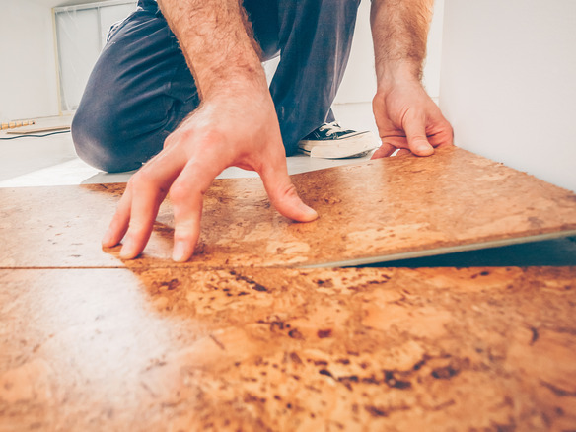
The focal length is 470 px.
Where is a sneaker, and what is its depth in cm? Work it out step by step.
Position in the image: (337, 142)
Endpoints: (299, 142), (380, 142)
Size in pixels = 380 - 299 = 81 px
Physical size ≈ 14.0 cm
Distance from the camera = focal length · physical size / size in pixels = 470 · 14.0 / 81 = 81.2 cm
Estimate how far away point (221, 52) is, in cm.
41.0
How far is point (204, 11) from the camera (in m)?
0.427
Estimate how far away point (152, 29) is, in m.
0.701
